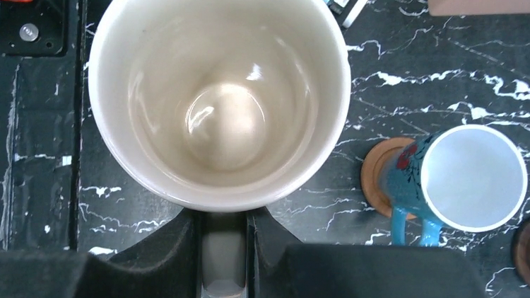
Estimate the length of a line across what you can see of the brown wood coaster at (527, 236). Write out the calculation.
Actual size ~ 6.7 cm
Opposite edges: (526, 220), (526, 282)
Size in the image = 282 - 220 = 62 px
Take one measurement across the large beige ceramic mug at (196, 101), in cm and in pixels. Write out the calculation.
Actual size ~ 8.9 cm
Opposite edges: (90, 101), (348, 101)
Size in the image = 348 - 90 = 258 px
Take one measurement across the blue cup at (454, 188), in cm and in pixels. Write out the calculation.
Actual size ~ 7.7 cm
Opposite edges: (438, 132), (466, 231)
Size in the image = sqrt((466 - 438)**2 + (231 - 132)**2) = 103 px
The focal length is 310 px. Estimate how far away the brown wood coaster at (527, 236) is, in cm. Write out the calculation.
Depth = focal length * actual size / size in the image = 310 * 6.7 / 62 = 33.5 cm
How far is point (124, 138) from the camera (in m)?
0.109
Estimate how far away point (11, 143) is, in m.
0.326
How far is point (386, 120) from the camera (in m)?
0.343
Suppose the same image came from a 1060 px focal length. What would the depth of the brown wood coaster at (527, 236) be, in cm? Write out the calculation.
Depth = focal length * actual size / size in the image = 1060 * 6.7 / 62 = 114.5 cm
